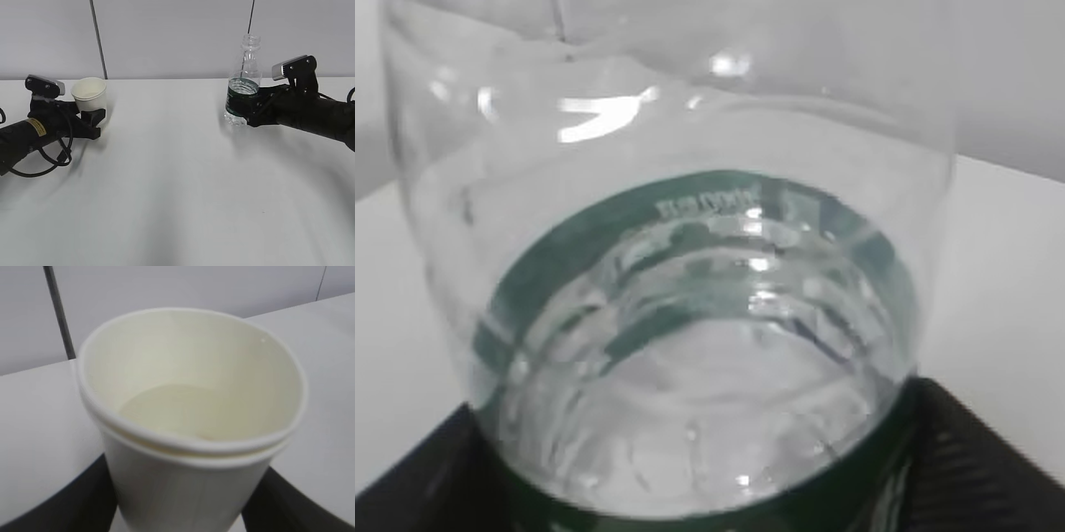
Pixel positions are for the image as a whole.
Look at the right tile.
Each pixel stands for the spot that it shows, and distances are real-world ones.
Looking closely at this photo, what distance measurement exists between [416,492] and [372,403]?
0.226 metres

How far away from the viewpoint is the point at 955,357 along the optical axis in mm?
288

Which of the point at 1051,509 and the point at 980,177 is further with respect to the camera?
the point at 980,177

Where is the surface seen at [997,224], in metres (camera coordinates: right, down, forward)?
(0.123, -0.018, 0.345)

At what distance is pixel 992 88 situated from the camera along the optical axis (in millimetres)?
387

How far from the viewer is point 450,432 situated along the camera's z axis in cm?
9.9

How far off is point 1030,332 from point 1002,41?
151 millimetres

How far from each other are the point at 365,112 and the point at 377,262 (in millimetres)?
158

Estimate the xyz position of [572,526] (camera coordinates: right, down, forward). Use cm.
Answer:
(-1.4, 2.7, 8.5)

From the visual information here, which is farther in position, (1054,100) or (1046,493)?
(1054,100)

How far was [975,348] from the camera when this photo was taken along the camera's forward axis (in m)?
0.290

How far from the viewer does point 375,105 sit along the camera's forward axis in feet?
1.578

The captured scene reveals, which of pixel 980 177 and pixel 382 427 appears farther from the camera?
pixel 980 177

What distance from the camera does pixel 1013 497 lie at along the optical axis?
0.279ft

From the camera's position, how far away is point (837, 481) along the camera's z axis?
0.088 m

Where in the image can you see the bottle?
(695, 218)

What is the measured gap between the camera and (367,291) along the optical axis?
0.343 m

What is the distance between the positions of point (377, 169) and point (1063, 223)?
335 millimetres
